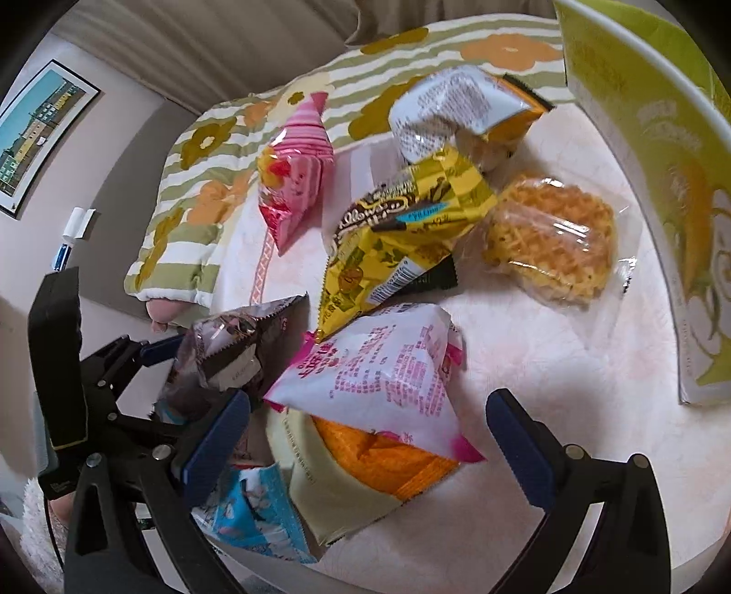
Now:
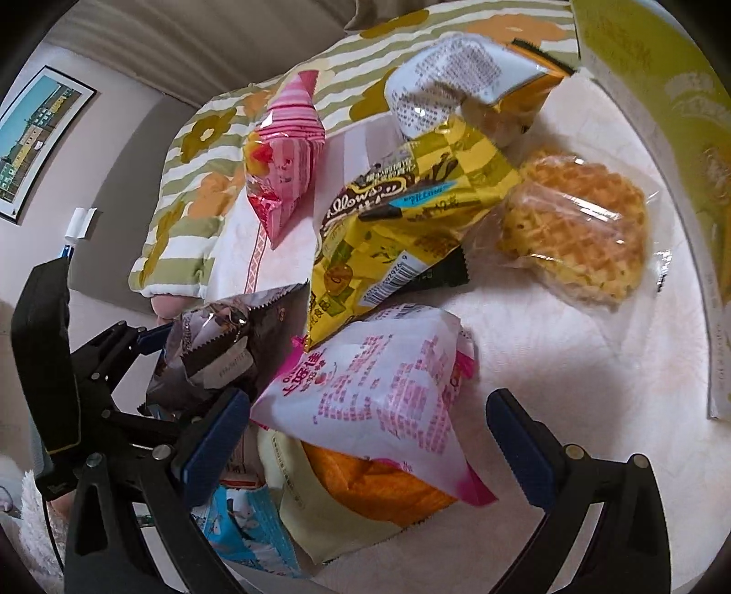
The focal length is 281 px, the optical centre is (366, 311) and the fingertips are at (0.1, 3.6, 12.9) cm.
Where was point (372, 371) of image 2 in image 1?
[381, 352]
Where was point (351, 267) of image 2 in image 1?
[362, 269]
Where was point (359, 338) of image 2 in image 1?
[367, 329]
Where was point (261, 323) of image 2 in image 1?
[267, 331]
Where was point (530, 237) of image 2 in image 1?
[510, 248]
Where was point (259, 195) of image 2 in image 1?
[270, 206]
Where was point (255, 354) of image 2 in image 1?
[262, 360]
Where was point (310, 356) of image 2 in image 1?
[322, 346]
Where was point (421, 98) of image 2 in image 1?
[422, 128]
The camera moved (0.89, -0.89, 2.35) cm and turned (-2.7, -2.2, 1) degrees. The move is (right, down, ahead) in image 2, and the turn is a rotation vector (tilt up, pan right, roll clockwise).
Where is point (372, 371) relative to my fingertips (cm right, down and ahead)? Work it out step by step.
Match in image 1: (381, 352)
Lens distortion: small
With the camera's turn undone = (381, 352) rotated by (2.7, 2.2, -1) degrees = (392, 338)
Shift in y = 338 − 371 = -33 px
Pixels from centre = 338 − 311 = 27 px
Depth = (focal length × move down − pixels from centre × move ahead) ÷ shift = (281 × (-0.89) − 27 × 2.35) ÷ (-33) = (-250.09 − 63.45) ÷ (-33) = -313.54 ÷ (-33) = 9.5 cm
Right of the camera = (x − centre x) × depth ÷ focal length = (372 − 366) × 9.5 ÷ 281 = 0.2 cm
Down from the camera = (y − centre y) × depth ÷ focal length = (371 − 311) × 9.5 ÷ 281 = 2.0 cm
Offset = (right, down, depth) − fingertips = (0.2, 2.0, 9.5) − (0.1, 3.6, 12.9) = (0.1, -1.6, -3.4) cm
Would the fingertips close on that exact spot? no
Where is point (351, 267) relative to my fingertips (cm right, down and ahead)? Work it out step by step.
Match in image 1: (362, 269)
Lens distortion: small
With the camera's turn undone = (362, 269) rotated by (2.7, 2.2, -1) degrees = (372, 255)
Shift in x = 372 − 351 = 21 px
Pixels from centre = 372 − 366 = 6 px
Depth = (focal length × move right − pixels from centre × move ahead) ÷ shift = (281 × 0.89 − 6 × 2.35) ÷ 21 = (250.09 − 14.1) ÷ 21 = 235.99 ÷ 21 = 11.2 cm
Right of the camera = (x − centre x) × depth ÷ focal length = (351 − 366) × 11.2 ÷ 281 = -0.6 cm
Down from the camera = (y − centre y) × depth ÷ focal length = (267 − 311) × 11.2 ÷ 281 = -1.8 cm
Offset = (right, down, depth) − fingertips = (-0.6, -1.8, 11.2) − (0.1, 3.6, 12.9) = (-0.7, -5.4, -1.7) cm
Would the fingertips close on that exact spot? no
